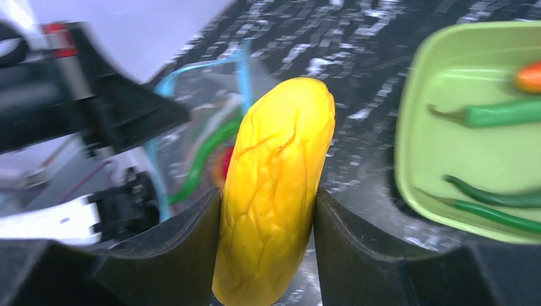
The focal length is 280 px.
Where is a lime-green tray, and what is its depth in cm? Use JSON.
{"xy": [470, 57], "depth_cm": 41.7}
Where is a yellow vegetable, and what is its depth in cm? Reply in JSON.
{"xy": [286, 131], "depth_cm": 11.9}
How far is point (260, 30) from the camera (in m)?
0.569
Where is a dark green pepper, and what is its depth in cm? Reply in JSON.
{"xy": [519, 111], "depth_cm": 37.9}
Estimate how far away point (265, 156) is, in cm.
11.7
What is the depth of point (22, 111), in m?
0.181
